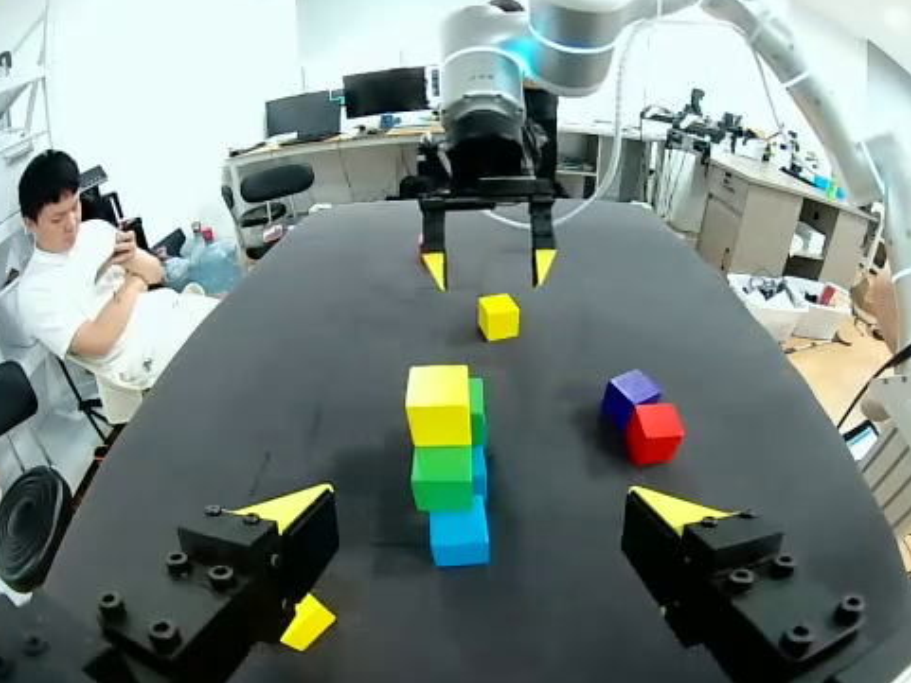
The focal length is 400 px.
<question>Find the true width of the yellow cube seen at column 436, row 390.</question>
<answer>It measures about 3.0 centimetres.</answer>
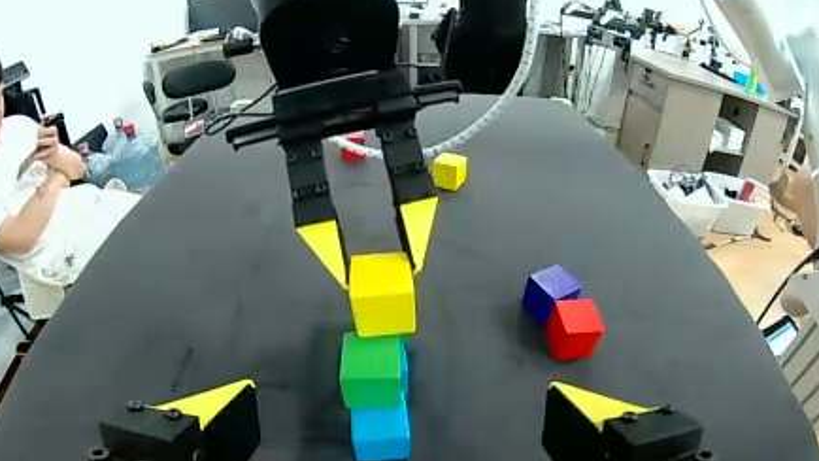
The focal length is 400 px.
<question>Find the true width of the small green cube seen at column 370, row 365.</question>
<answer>It measures about 3.0 centimetres.</answer>
